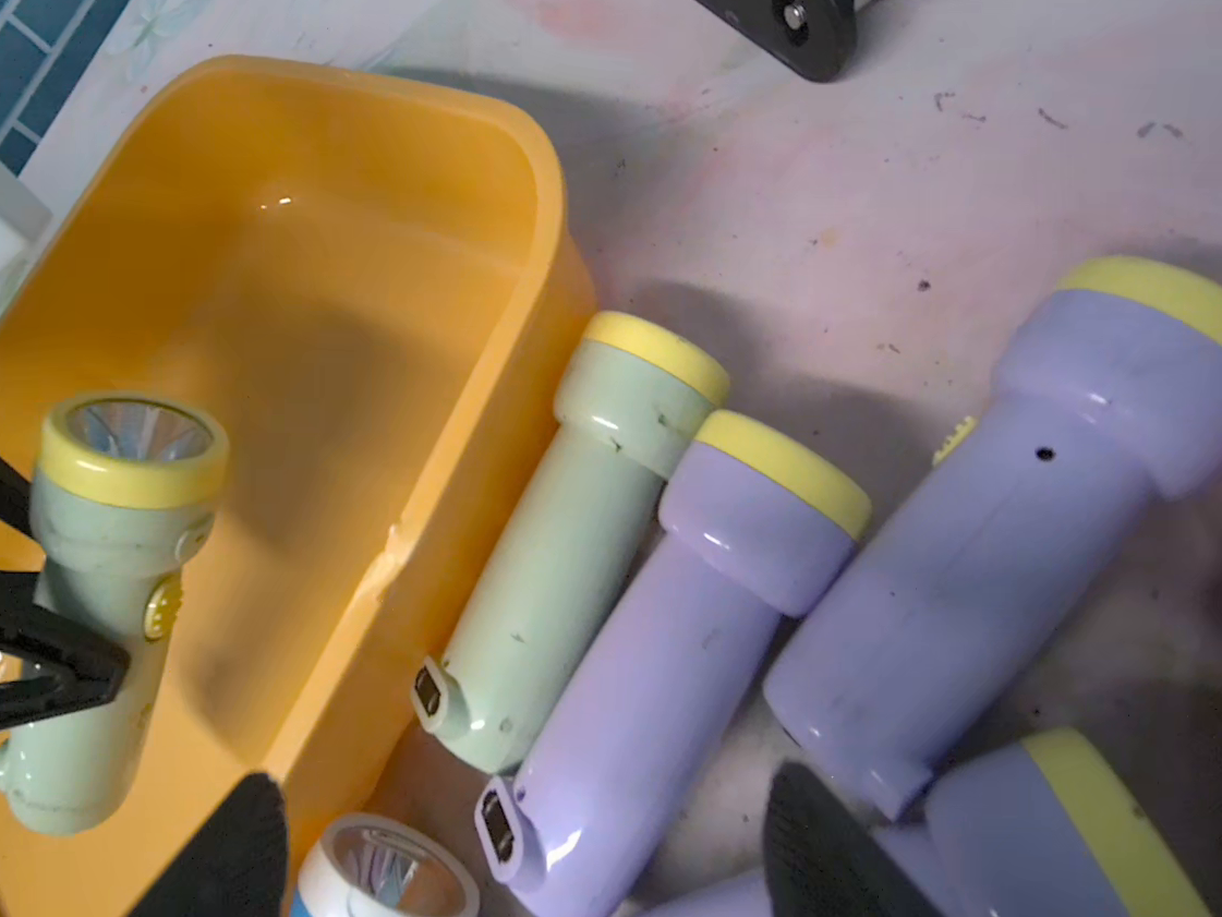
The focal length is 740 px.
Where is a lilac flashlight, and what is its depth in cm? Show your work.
Pixel: (766, 520)
Opposite edges: (529, 907), (803, 446)
Apparent size = √((803 − 529)² + (907 − 446)²) = 536 px
Physical size ≈ 11.9 cm
Depth = focal length × physical size / apparent size = 740 × 11.9 / 536 = 16.4 cm
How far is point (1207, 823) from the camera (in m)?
0.15
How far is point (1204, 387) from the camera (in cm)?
14.4
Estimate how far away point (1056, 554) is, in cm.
15.0
